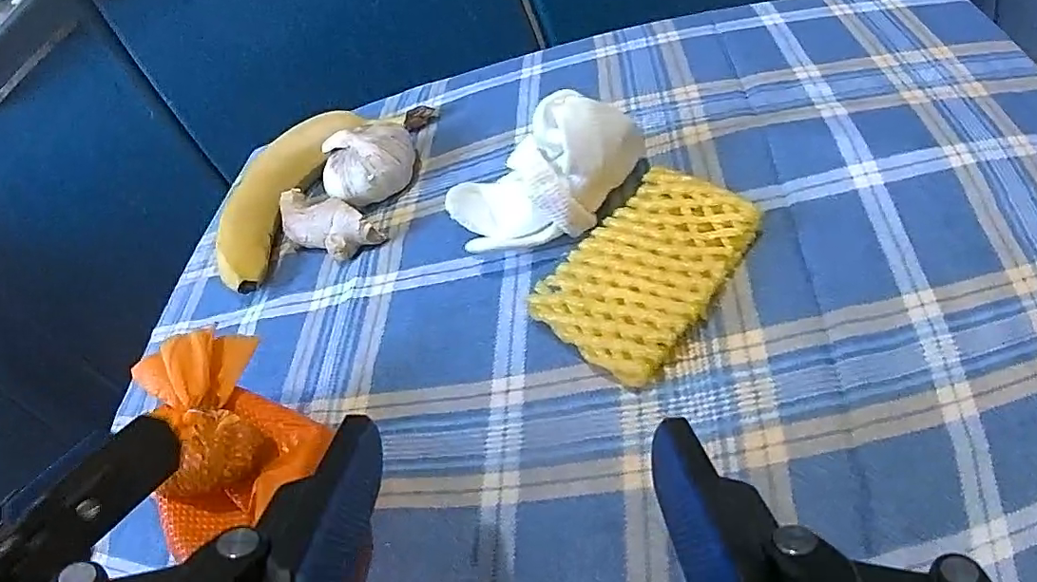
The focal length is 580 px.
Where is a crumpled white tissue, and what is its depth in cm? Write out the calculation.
Location: (558, 186)
Endpoints: (478, 252), (621, 110)
Span in pixels = sqrt((621 - 478)**2 + (252 - 110)**2) = 202 px
Real span ~ 8.2 cm
Distance = focal length * real span / span in pixels = 580 * 8.2 / 202 = 23.5 cm
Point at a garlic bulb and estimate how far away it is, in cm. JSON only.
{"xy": [367, 161], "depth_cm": 29.7}
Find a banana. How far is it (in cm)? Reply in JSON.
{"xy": [268, 201], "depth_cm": 32.8}
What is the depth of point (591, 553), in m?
0.16
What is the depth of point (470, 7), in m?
0.54
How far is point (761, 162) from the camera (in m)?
0.23
